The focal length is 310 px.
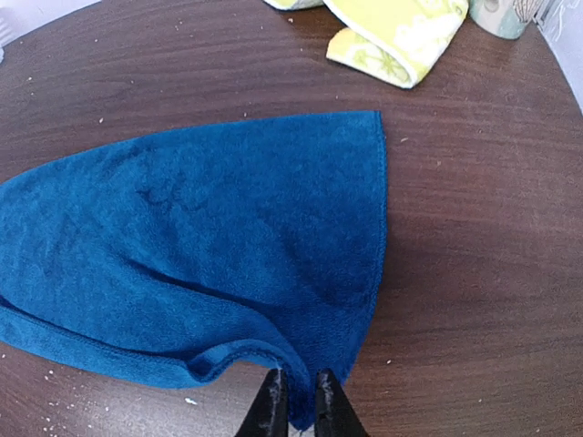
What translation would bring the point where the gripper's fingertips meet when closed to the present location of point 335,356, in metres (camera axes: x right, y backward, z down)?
(0.023, -0.085, 0.032)

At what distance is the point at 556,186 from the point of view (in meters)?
0.20

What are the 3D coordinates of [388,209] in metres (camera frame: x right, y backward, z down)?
(0.064, -0.208, -0.005)

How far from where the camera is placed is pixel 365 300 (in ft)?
0.62

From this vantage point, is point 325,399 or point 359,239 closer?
point 325,399

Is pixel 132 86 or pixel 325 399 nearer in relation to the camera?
pixel 325 399

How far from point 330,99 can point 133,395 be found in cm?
27.8

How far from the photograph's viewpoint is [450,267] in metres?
0.19

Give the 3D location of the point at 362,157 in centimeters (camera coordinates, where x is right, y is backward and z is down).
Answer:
(4.8, -22.0, -4.4)

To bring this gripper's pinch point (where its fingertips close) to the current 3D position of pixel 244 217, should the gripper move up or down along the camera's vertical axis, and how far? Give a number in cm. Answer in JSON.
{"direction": "up", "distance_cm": 5.4}

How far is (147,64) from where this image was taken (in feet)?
0.93

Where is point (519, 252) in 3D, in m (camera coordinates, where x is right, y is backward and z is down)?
(0.167, -0.188, 0.027)

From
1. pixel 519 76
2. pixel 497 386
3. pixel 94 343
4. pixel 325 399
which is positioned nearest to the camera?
pixel 325 399

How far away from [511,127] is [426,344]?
0.20 metres

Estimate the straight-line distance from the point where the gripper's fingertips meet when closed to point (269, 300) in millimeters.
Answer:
103

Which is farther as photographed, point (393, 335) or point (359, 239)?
point (359, 239)

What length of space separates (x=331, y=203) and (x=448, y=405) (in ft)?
0.53

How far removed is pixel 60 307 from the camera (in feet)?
0.66

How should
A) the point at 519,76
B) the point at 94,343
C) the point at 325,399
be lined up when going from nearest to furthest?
the point at 325,399 < the point at 94,343 < the point at 519,76

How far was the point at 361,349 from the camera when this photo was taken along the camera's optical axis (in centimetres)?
17.9

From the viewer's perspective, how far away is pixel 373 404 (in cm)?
16.6

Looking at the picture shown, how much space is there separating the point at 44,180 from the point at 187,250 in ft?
0.64

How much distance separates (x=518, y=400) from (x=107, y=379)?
0.30m

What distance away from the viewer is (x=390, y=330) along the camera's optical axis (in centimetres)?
18.1

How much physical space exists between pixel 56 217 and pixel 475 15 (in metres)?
0.49

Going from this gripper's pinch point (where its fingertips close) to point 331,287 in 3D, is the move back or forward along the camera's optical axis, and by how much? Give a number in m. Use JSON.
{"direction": "forward", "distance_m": 0.102}

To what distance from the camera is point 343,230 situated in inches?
8.07
